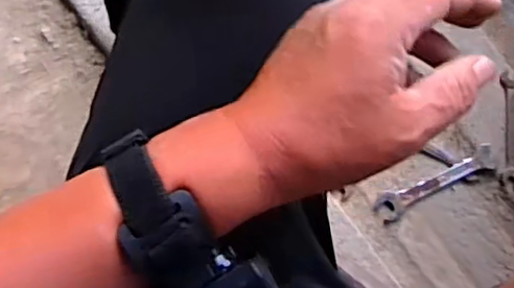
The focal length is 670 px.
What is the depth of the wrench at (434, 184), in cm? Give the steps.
Edges: (375, 213), (493, 158)
Physical size across the line of sight ≈ 17.4 cm
Size in pixels = √((493 − 375)² + (213 − 158)²) = 130 px
Distance from the camera = focal length × physical size / size in pixels = 670 × 17.4 / 130 = 89.7 cm
